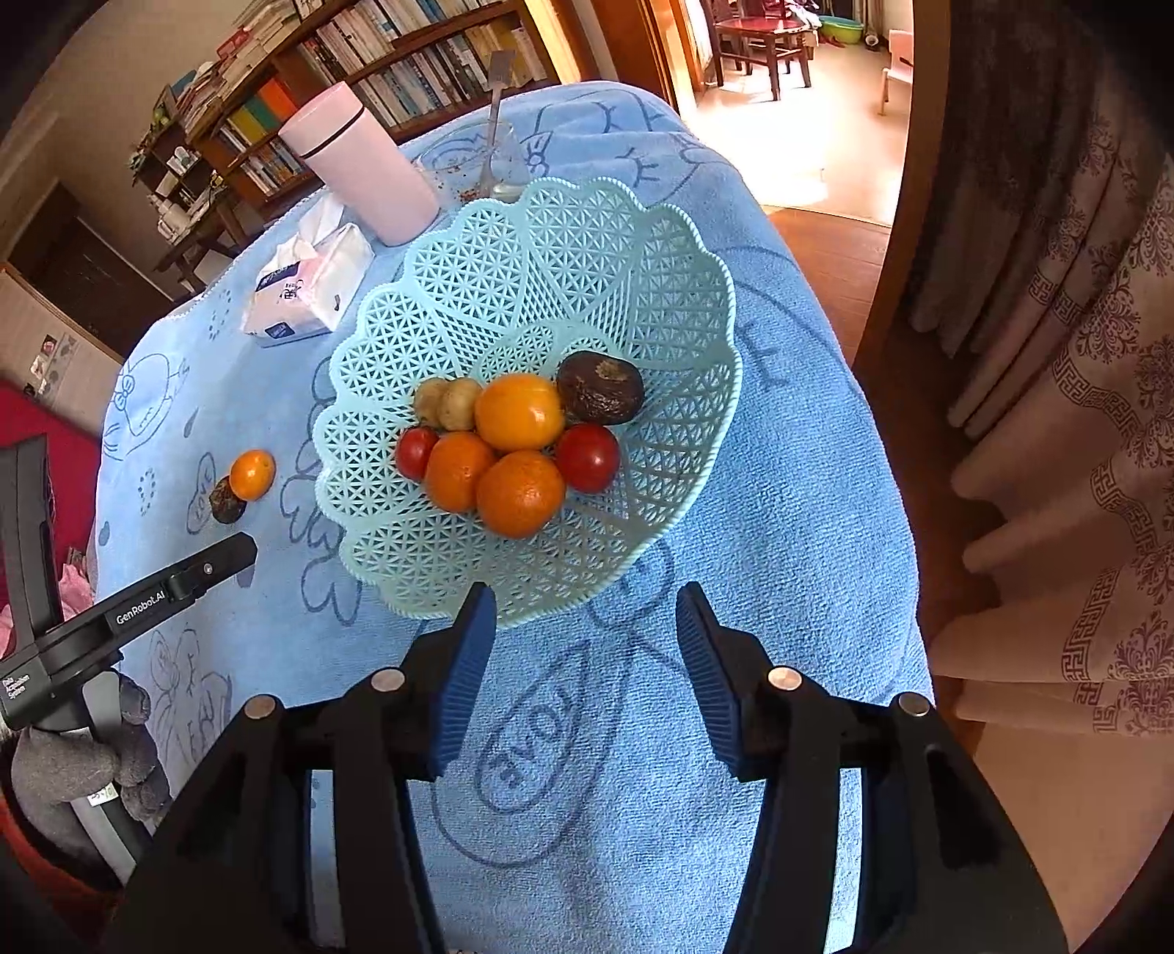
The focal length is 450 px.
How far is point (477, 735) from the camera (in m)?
0.185
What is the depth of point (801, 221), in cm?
110.2
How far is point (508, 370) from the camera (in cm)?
23.6
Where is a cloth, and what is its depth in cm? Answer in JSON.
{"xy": [585, 820], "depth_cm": 15.3}
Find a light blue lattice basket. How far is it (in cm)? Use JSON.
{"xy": [564, 269], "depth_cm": 22.1}
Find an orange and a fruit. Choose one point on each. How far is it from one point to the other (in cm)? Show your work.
Orange: at (519, 492), depth ≈ 17.8 cm
Fruit: at (588, 448), depth ≈ 18.2 cm
Gap in the image plane ≈ 3.2 cm
Depth gap = 18.2 - 17.8 = 0.4 cm
Straight-line distance = sqrt(gap in the image plane^2 + depth gap^2) = sqrt(3.2^2 + 0.4^2) = 3.2 cm
